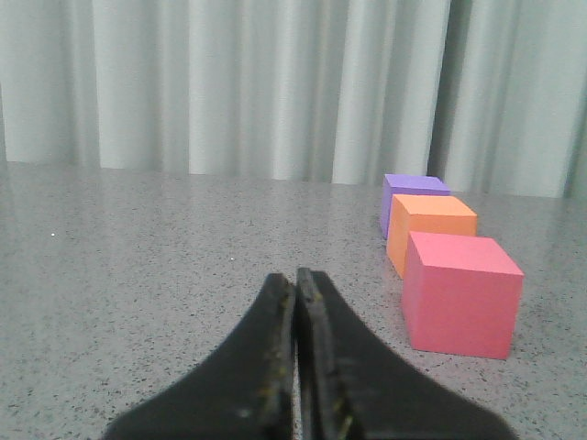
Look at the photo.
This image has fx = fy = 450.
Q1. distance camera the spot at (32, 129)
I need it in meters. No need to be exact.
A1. ~0.72 meters.

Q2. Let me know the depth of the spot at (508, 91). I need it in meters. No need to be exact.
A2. ~0.70 meters.

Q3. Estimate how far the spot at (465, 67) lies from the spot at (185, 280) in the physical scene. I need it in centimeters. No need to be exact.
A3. ~52 centimeters.

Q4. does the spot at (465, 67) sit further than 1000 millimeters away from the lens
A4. No.

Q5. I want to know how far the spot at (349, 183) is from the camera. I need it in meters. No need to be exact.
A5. ~0.72 meters.

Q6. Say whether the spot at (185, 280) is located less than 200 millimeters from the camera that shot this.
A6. No.

